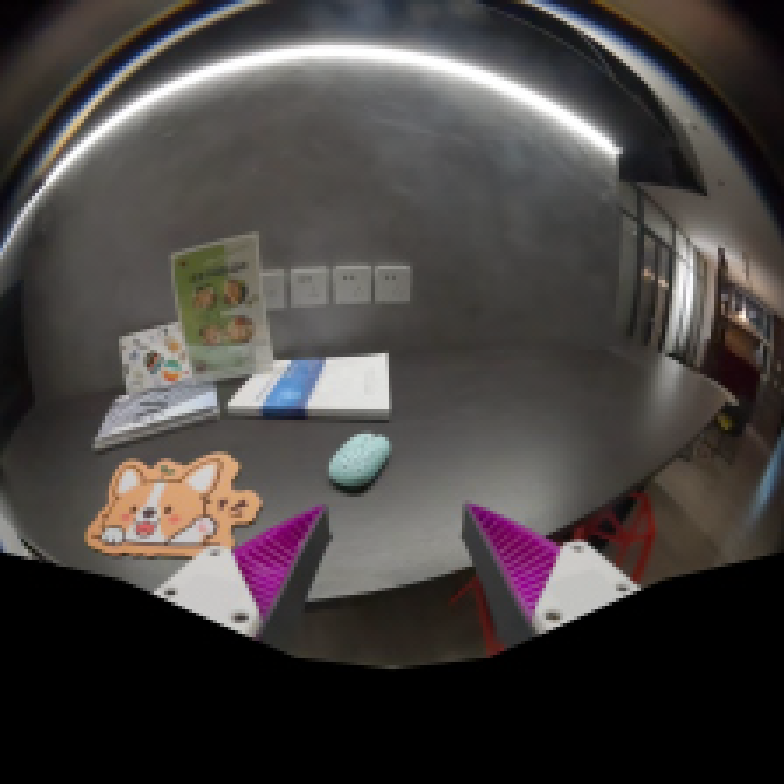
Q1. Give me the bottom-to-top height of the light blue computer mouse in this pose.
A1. 0.034 m

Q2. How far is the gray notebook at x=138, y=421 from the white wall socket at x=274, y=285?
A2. 0.434 m

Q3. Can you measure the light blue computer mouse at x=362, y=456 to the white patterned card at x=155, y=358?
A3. 0.605 m

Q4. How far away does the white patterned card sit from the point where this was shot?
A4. 0.581 m

